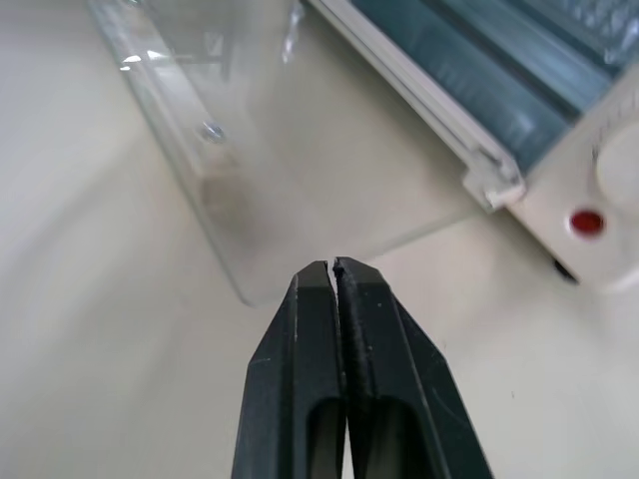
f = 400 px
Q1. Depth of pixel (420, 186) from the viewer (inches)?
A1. 8.7 in

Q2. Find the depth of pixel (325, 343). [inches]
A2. 2.5 in

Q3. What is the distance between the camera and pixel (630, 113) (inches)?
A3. 6.1 in

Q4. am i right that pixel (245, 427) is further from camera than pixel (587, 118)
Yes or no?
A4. No

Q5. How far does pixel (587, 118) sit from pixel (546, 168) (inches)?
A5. 1.1 in

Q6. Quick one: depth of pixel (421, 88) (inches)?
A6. 8.1 in

